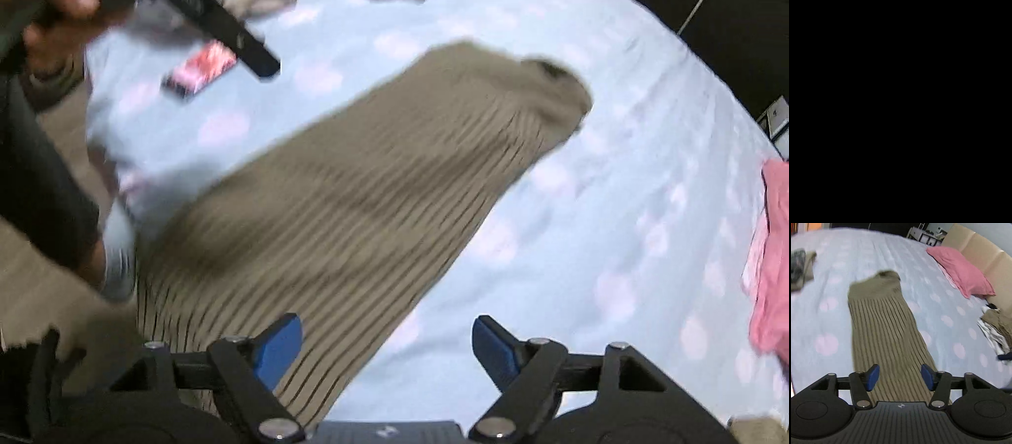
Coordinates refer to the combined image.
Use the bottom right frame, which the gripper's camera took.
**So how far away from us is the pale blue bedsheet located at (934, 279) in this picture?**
68.7cm

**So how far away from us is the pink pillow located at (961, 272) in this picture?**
74.8cm

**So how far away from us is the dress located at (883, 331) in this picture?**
33.4cm

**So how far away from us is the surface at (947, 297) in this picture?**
62.0cm

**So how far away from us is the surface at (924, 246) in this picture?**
112.1cm

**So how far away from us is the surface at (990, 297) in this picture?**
83.4cm

